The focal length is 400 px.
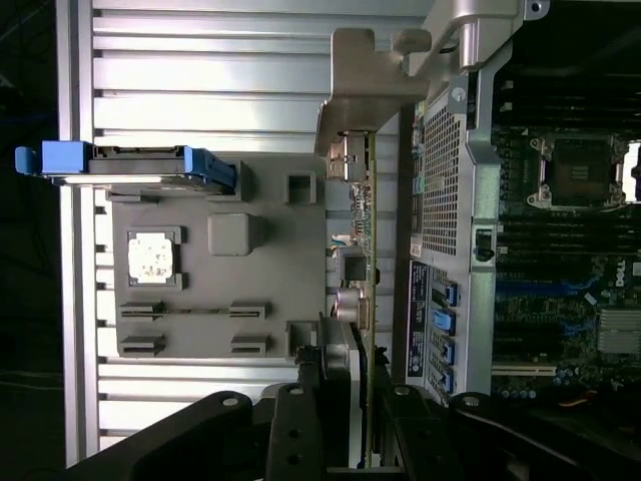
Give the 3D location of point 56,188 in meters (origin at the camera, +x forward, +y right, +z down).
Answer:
(1.243, -0.838, -0.180)

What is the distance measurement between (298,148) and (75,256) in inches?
10.23

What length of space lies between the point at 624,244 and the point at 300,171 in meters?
0.331

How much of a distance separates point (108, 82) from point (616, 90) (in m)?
0.508

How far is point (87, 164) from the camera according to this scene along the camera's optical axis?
25.2 centimetres

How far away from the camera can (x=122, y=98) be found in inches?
15.88

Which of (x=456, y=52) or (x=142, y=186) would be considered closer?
(x=142, y=186)

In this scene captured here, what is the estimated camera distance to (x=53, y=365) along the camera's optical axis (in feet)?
4.200

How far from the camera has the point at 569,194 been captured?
0.388 m

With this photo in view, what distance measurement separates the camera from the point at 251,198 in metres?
0.404

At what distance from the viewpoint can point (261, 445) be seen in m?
0.097

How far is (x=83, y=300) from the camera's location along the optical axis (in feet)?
1.366

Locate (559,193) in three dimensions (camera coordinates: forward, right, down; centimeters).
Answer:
(38.8, 23.8, -5.1)

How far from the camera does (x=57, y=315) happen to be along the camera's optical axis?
1.266m

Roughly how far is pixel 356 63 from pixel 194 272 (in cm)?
34.3

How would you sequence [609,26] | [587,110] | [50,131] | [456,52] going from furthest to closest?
1. [50,131]
2. [587,110]
3. [456,52]
4. [609,26]

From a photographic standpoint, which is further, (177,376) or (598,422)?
(177,376)

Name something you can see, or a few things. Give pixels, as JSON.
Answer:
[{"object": "card", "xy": [363, 272]}]
